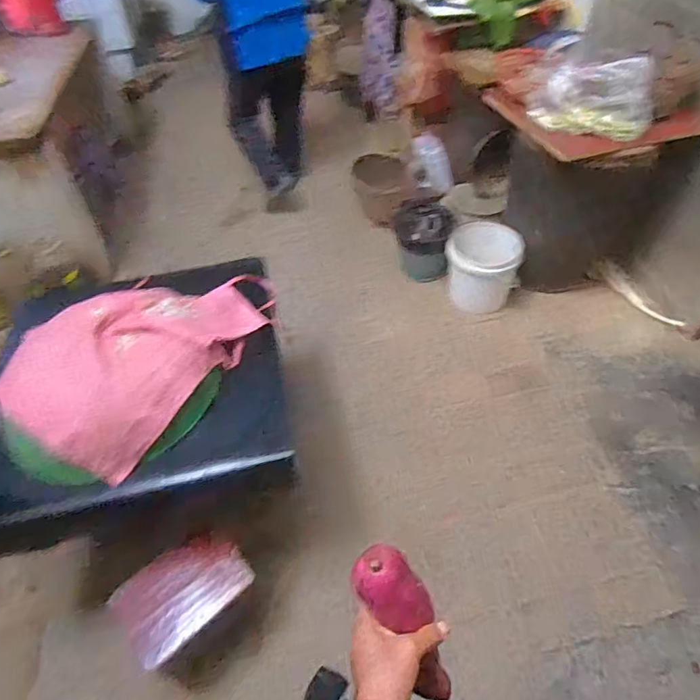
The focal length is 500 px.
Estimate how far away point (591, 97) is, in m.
1.531
